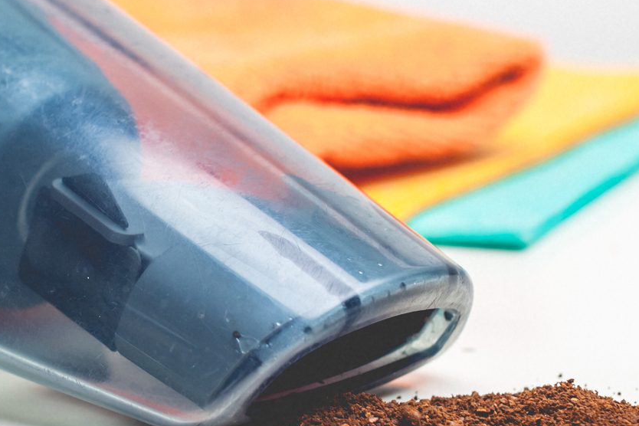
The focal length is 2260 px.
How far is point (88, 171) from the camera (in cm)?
51.9
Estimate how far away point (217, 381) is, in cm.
49.5
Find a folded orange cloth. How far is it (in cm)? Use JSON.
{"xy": [320, 60], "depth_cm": 72.8}
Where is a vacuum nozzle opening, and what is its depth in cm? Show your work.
Pixel: (364, 353)
Endpoints: (257, 399), (455, 319)
Size in pixels = sqrt((455 - 257)^2 + (399 - 319)^2) = 214 px
Physical size ≈ 5.0 cm
Depth = focal length * physical size / size in pixels = 2260 * 5.0 / 214 = 52.8 cm
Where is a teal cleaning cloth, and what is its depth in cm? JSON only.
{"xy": [568, 176], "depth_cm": 73.9}
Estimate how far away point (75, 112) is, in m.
0.528
